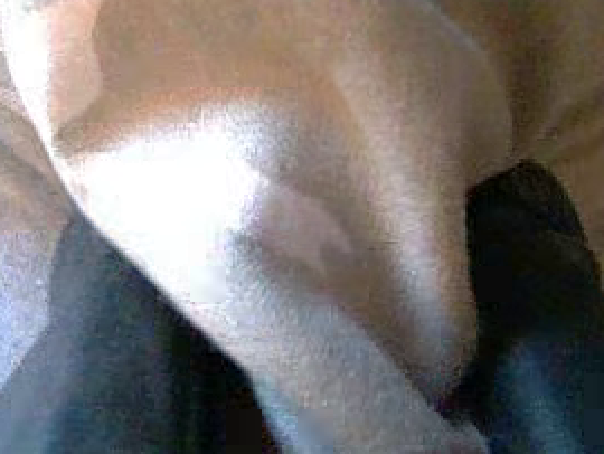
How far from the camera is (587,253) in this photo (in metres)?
0.066

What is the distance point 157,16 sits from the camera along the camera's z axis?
61 mm

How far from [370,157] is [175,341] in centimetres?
1.7

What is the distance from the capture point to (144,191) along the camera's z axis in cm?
6.0

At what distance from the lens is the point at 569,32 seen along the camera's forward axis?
7.4cm

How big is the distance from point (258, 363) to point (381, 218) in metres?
0.013

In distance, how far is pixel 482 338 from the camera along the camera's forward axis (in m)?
0.061

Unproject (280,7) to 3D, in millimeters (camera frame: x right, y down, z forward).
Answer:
(-2, -14, 60)

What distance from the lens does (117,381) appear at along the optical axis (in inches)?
2.12

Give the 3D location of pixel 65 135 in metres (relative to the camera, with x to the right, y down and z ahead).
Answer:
(-0.017, -0.006, 0.063)

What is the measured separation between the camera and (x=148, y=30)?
62 millimetres

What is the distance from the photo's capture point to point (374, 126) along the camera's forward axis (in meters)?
0.059

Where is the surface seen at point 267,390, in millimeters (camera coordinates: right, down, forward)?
(-2, 11, 58)

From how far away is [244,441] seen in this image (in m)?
0.062
